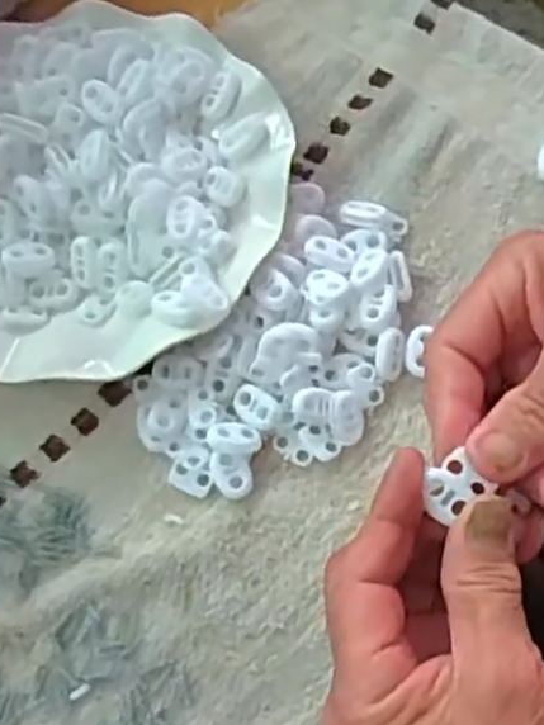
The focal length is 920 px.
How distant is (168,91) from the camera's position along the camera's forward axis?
0.418 meters

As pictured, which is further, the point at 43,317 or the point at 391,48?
the point at 391,48

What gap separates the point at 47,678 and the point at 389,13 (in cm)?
34.4

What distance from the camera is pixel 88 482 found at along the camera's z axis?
1.267ft

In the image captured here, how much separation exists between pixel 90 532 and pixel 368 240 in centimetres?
17.2

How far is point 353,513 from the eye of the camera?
0.372m

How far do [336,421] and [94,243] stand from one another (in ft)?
0.430

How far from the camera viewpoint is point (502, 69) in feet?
1.448

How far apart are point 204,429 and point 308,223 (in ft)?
0.328

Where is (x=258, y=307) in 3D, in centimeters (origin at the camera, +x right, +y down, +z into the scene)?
(-0.6, -2.3, 39.1)

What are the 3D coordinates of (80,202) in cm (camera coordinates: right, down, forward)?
(-8.3, -6.9, 40.9)

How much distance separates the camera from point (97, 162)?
409 millimetres

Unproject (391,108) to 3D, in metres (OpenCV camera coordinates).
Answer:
(0.056, -0.117, 0.438)

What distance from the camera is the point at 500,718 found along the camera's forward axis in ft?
0.841

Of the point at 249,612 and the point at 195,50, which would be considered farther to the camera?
the point at 195,50

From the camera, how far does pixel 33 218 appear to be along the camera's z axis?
41.0cm

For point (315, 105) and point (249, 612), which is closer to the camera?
point (249, 612)

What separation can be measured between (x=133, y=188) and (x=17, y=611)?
184 millimetres

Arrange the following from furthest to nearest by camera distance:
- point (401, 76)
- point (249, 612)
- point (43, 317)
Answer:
1. point (401, 76)
2. point (43, 317)
3. point (249, 612)

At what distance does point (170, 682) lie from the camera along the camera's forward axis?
1.156 ft

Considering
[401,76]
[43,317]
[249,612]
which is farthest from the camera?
[401,76]

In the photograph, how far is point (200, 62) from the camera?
1.395 ft

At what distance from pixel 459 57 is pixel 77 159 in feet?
0.604
